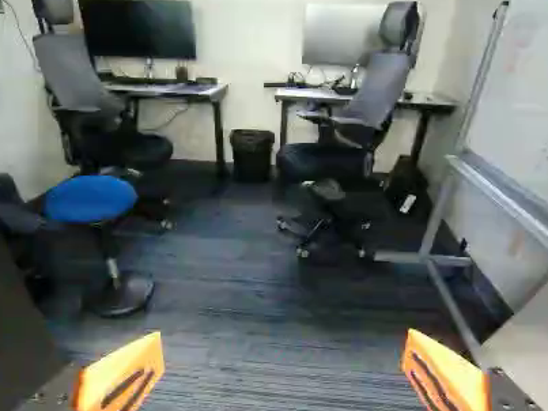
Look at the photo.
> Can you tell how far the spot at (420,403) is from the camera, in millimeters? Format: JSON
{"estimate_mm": 1068}
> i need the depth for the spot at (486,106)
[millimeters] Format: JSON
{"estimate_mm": 1398}
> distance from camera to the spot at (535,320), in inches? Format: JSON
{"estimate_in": 42.0}
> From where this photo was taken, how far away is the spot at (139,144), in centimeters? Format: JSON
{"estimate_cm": 205.5}
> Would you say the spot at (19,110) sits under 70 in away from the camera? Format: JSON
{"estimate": false}
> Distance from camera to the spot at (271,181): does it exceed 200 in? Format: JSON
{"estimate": false}
